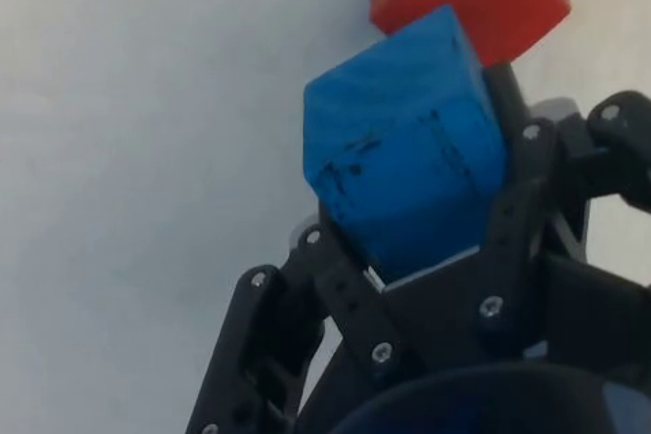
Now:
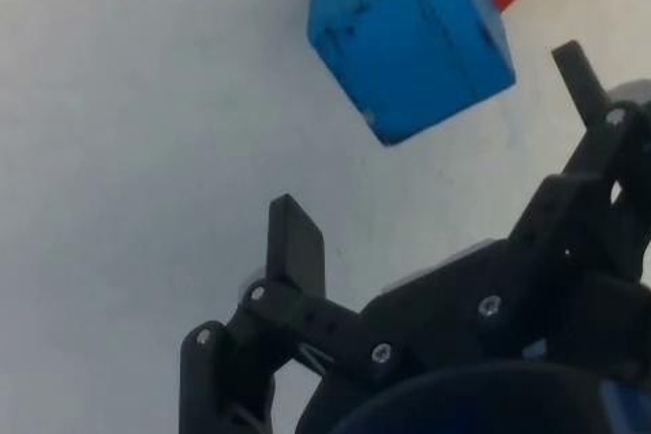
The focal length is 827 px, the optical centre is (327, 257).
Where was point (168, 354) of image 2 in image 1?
[192, 360]
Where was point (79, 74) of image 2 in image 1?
[110, 79]
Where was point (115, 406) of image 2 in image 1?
[137, 409]
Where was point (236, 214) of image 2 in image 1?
[266, 225]
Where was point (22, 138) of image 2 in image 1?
[50, 142]
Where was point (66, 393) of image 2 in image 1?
[88, 396]
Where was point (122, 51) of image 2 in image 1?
[153, 57]
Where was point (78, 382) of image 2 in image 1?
[101, 385]
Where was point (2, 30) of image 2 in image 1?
[31, 33]
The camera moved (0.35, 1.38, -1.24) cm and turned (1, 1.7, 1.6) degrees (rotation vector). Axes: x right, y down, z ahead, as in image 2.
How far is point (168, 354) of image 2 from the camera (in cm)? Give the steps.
Same point in image 1: (192, 360)
Lens distortion: small
Corrected for the turn = (192, 360) rotated by (-1, -1.7, -1.6) degrees = (169, 379)
Parallax in y = 379 - 354 = 25 px
Pixels from centre = 379 - 257 = 122 px
Depth = (focal length * move down - pixels from centre * move ahead) / parallax = (827 * 1.38 - 122 * (-1.24)) / 25 = (1141.26 - (-151.28)) / 25 = 1292.54 / 25 = 51.7 cm
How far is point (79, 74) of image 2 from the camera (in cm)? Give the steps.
Same point in image 1: (110, 79)
Lens distortion: small
Corrected for the turn = (110, 79) rotated by (-1, -1.7, -1.6) degrees = (80, 99)
Parallax in y = 99 - 74 = 25 px
Pixels from centre = 99 - 257 = -158 px
Depth = (focal length * move down - pixels from centre * move ahead) / parallax = (827 * 1.38 - (-158) * (-1.24)) / 25 = (1141.26 - 195.92) / 25 = 945.34 / 25 = 37.8 cm
